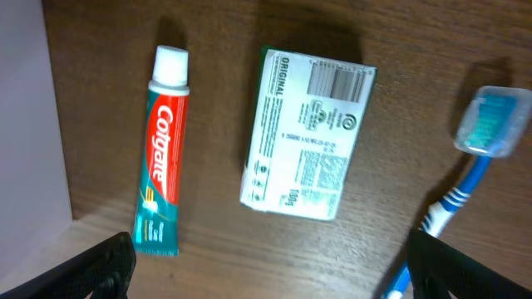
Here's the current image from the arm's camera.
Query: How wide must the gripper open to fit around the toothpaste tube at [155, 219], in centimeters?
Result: Around 2.1 centimeters.
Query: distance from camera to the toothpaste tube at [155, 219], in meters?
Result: Around 0.176 meters.
